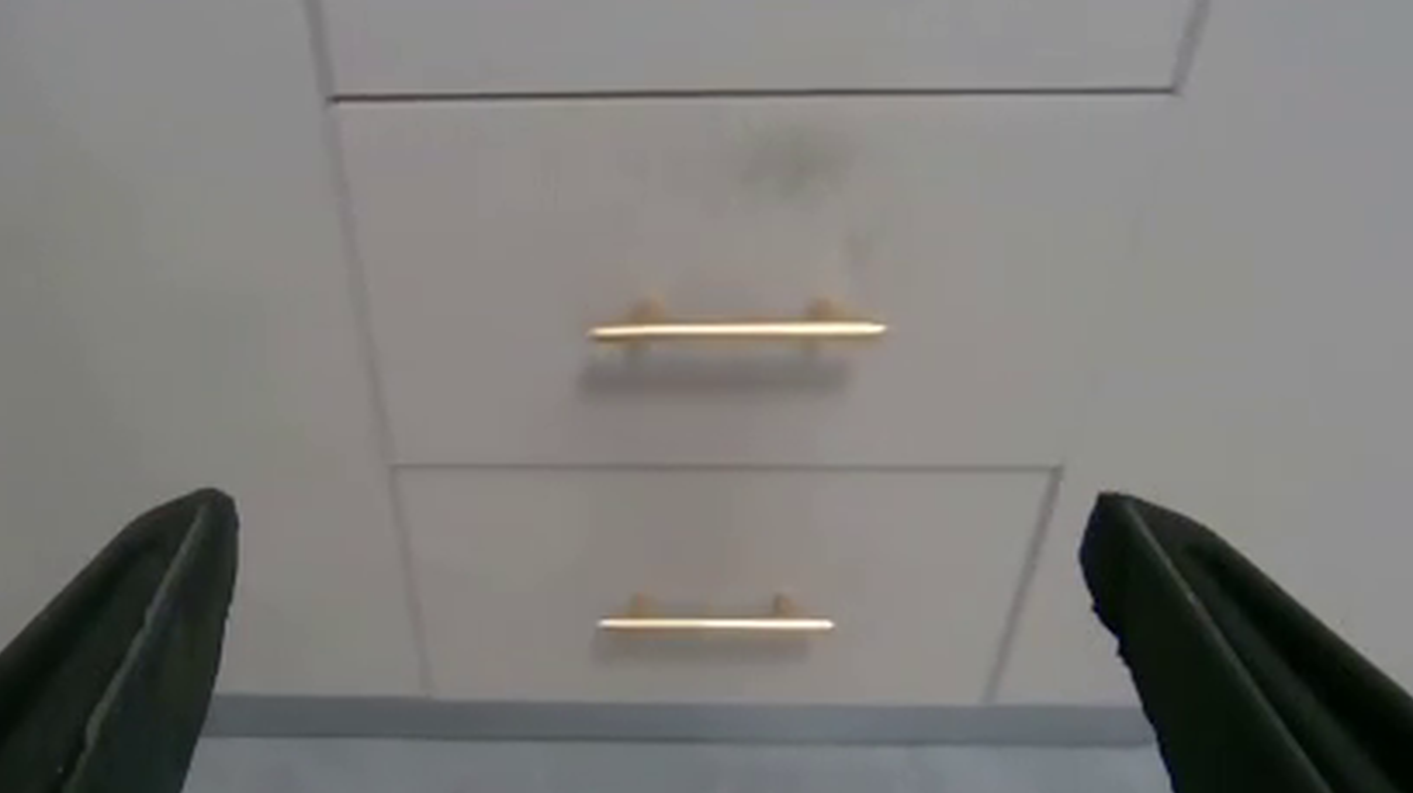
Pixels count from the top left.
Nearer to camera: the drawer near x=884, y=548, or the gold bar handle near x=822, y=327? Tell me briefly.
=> The gold bar handle.
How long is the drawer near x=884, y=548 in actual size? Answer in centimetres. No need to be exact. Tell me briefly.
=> About 42 centimeters.
